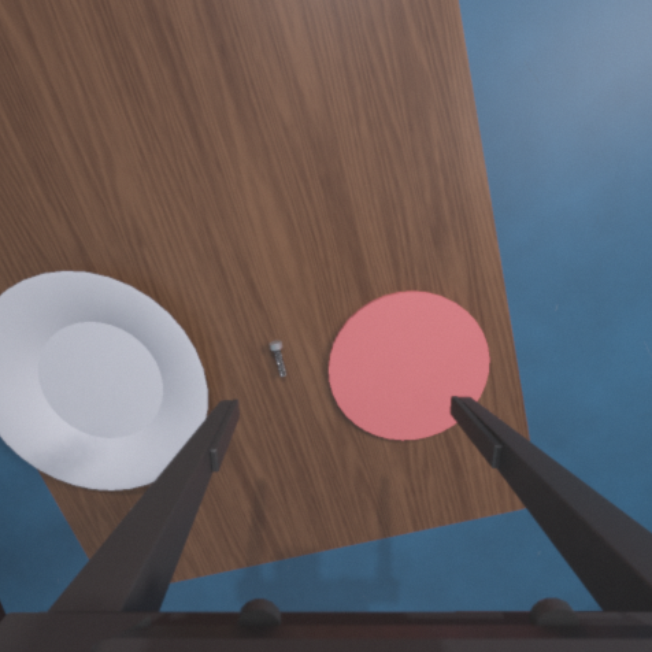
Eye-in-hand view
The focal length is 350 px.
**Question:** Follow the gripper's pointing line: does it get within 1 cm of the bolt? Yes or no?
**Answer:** No

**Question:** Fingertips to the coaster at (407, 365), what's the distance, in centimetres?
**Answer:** 10.1 cm.

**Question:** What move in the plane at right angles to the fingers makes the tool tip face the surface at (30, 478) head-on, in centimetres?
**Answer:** Roughly 20.6 cm left and 10.9 cm down.

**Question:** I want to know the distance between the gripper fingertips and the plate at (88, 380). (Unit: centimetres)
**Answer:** It's 17.8 cm.

